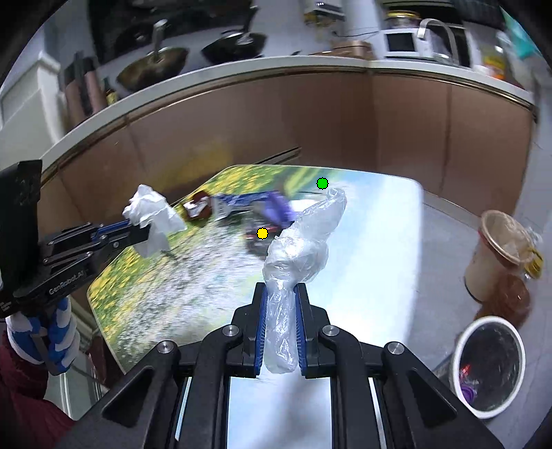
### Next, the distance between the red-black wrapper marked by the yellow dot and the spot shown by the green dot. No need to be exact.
21 cm

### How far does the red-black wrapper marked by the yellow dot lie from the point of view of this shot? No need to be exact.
33 cm

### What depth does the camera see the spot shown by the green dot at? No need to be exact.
46 cm

